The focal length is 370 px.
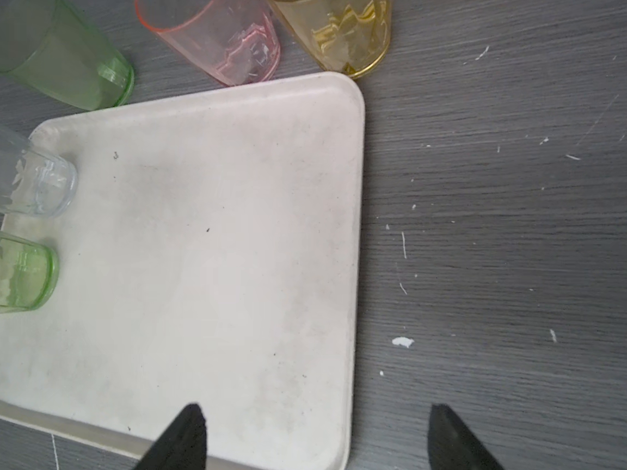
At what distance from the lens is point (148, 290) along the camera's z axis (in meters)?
0.308

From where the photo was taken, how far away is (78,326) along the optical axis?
13.03 inches

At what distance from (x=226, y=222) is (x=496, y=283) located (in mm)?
197

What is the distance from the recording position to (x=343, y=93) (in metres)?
0.274

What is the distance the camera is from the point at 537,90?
8.85 inches

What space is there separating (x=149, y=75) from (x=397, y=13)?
0.825ft

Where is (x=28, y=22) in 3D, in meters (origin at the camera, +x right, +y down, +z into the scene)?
(-0.255, -0.179, 0.326)

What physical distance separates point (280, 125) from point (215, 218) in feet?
0.287

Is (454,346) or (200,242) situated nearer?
(454,346)

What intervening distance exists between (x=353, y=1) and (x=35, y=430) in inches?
15.91

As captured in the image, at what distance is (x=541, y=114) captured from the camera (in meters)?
0.221

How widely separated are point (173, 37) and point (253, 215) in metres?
0.127

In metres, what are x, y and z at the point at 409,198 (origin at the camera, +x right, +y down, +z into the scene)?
(0.065, -0.024, 0.244)

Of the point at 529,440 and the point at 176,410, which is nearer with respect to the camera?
the point at 529,440

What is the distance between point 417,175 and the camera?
9.66 inches

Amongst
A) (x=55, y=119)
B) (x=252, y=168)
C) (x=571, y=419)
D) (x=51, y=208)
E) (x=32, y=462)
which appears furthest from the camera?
(x=55, y=119)

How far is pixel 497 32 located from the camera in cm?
24.2

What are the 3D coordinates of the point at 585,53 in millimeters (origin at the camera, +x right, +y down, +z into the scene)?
(171, -106, 218)

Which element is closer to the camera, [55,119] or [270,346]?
[270,346]

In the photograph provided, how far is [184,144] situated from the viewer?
0.326 metres

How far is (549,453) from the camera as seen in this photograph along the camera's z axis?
191mm

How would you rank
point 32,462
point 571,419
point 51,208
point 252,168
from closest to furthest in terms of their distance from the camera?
point 571,419, point 252,168, point 32,462, point 51,208

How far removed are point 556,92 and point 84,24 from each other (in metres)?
0.383
